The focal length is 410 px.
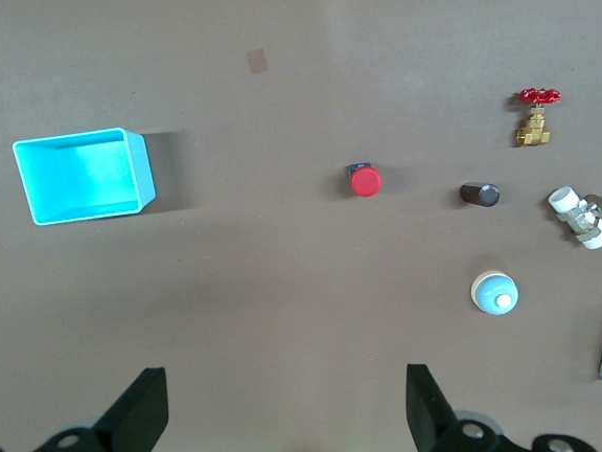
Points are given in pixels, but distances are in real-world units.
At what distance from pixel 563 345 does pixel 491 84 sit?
42.2 cm

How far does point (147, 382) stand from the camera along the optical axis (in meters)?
0.14

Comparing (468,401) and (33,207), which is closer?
(33,207)

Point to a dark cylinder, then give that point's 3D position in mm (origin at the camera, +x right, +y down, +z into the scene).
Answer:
[479, 193], at (233, -43, 520)

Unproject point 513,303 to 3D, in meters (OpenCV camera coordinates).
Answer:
(0.307, 0.112, 0.572)

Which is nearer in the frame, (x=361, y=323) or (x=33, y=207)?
(x=33, y=207)

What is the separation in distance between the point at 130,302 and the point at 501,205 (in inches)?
22.64

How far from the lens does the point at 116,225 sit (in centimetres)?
60.3

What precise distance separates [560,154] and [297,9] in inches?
16.47

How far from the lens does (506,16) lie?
1.716 ft

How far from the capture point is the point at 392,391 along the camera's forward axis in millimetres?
650

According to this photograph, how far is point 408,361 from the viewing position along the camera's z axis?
637mm

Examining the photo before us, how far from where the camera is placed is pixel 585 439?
0.66 m

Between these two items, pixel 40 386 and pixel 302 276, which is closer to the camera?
pixel 302 276

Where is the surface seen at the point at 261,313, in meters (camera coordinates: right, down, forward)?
(-0.060, 0.134, 0.626)

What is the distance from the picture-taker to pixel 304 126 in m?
0.56

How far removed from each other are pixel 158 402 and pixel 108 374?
1.958ft

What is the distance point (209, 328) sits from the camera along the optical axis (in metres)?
0.63
